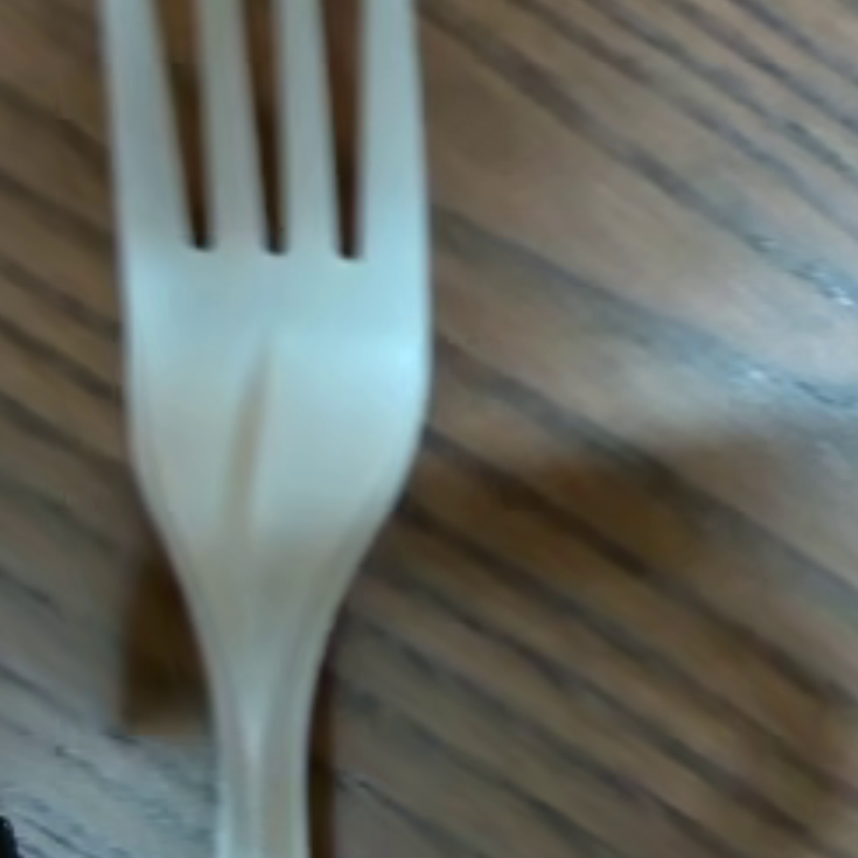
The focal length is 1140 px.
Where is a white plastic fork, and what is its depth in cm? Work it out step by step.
Position in the image: (274, 334)
Edges: (136, 473), (412, 452)
Size in pixels = √((412 − 136)² + (473 − 452)²) = 277 px
Physical size ≈ 2.6 cm
Depth = focal length × physical size / size in pixels = 1140 × 2.6 / 277 = 10.7 cm
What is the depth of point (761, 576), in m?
0.111
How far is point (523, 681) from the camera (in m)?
0.112
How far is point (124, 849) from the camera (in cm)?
11.4
